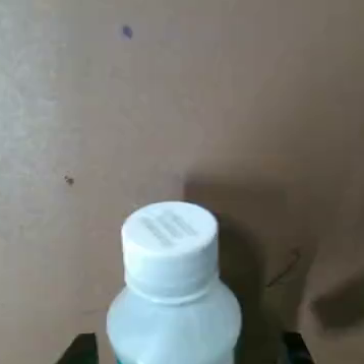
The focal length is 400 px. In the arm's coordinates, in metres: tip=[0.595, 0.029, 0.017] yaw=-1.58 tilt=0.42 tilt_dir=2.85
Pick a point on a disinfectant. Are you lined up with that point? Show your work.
Disinfectant: pixel (170, 315)
Where the gripper would land: (192, 342)
Offset right in the picture ≈ -0.001 m
Offset up in the picture ≈ 0.038 m
Picture right, in the arm's axes = (cos(yaw), sin(yaw)) = (cos(-1.58), sin(-1.58)) = (-0.009, -1.000)
Picture up, in the arm's axes = (-sin(yaw), cos(yaw)) = (1.000, -0.009)
Move = offset right * picture right + offset up * picture up = -0.001 * (-0.009, -1.000) + 0.038 * (1.000, -0.009) = (0.038, 0.001) m
New position = tip + move = (0.595, 0.029) + (0.038, 0.001) = (0.633, 0.030) m
Length of the move = sqrt(0.038^2 + 0.001^2) = 0.038 m
Lined up (within 0.02 m)? 0.038 >= 0.02, so no
